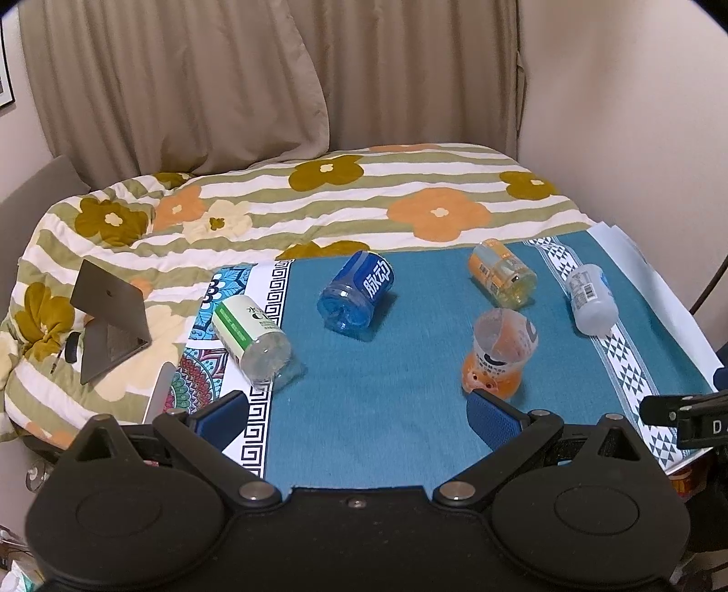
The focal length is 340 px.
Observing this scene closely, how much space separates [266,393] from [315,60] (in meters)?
1.29

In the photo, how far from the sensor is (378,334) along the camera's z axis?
0.39 m

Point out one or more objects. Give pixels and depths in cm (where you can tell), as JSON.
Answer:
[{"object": "wall", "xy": [637, 114]}, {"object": "yellow-orange cup", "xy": [503, 273], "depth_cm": 37.4}, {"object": "orange cup", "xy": [497, 352], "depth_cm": 26.2}, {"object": "half-open laptop", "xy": [109, 318], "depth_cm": 59.5}, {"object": "flowered quilt", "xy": [318, 200], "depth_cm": 99.4}, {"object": "blue cup", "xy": [357, 288], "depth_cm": 36.3}]

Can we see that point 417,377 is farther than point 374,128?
No

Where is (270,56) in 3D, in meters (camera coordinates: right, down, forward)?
(-0.331, -0.989, 0.981)

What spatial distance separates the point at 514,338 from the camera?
0.27m

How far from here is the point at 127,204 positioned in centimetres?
109.5

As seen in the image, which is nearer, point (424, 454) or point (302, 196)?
point (424, 454)

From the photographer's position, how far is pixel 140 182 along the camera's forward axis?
1.20m

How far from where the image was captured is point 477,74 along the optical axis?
1150 mm

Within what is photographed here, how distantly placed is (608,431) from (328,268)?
43.7cm

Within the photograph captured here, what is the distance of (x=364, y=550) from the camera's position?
0.05 meters

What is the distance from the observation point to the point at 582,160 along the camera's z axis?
92.0cm

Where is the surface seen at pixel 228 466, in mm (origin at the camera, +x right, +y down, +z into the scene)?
(-29, 34, 68)

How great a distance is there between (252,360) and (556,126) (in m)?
1.34

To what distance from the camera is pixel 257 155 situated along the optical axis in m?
1.32

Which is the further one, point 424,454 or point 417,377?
point 417,377

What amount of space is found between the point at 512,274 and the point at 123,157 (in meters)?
1.64
